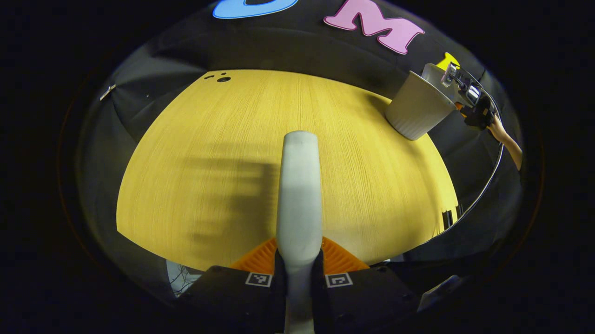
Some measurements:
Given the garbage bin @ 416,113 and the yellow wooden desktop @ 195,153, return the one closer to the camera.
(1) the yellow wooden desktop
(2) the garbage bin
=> (1)
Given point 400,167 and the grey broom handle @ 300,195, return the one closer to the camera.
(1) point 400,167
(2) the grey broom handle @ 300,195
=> (2)
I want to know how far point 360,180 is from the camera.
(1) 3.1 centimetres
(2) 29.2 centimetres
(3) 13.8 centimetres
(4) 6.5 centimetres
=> (2)
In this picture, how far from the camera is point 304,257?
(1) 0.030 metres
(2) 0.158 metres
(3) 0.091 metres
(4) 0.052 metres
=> (3)
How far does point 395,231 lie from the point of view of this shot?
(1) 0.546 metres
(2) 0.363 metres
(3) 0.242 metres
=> (3)
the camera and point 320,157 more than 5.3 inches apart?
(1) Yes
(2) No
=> (1)
